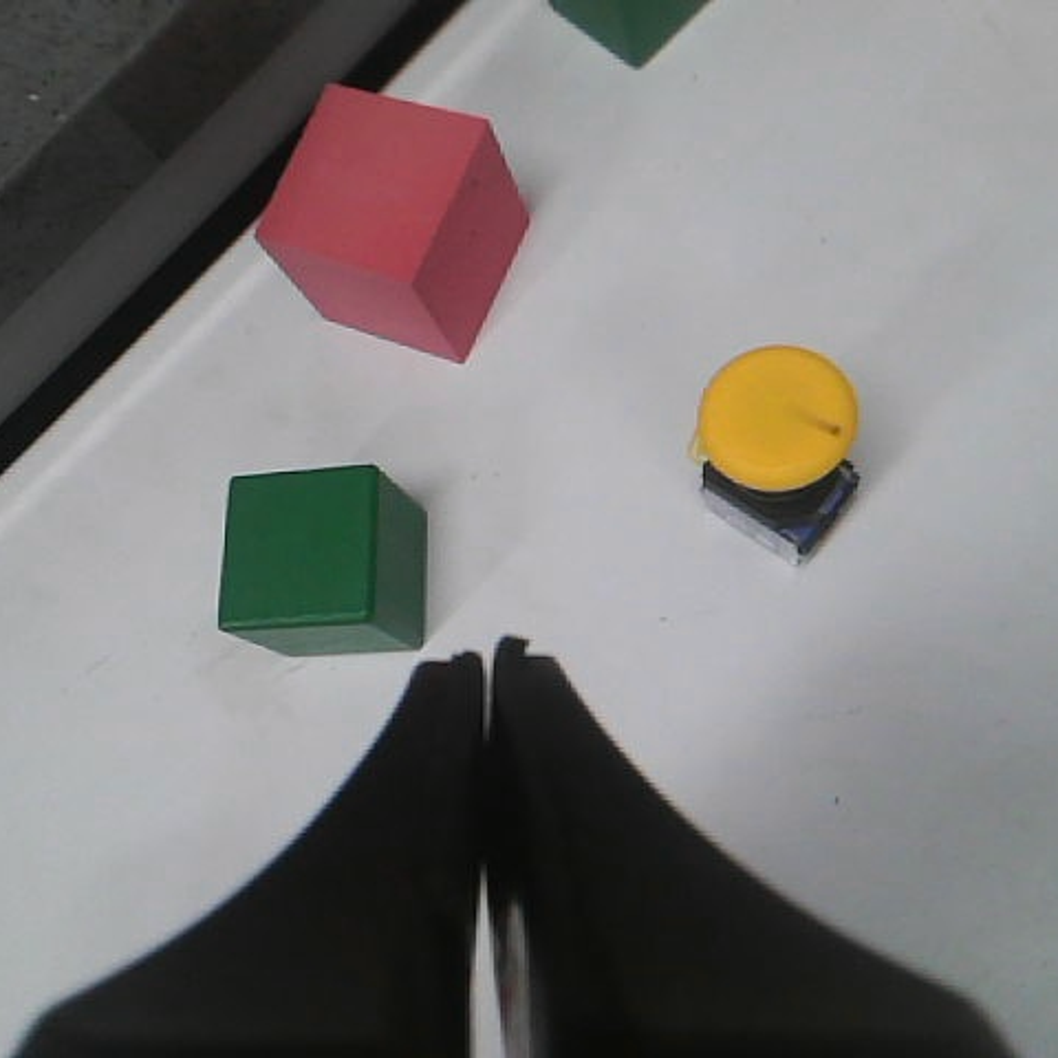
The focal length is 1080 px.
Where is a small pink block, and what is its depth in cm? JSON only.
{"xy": [397, 214], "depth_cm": 33.2}
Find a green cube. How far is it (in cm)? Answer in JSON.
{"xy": [322, 545], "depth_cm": 31.5}
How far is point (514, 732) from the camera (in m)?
0.094
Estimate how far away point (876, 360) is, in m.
0.340
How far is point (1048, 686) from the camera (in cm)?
29.8
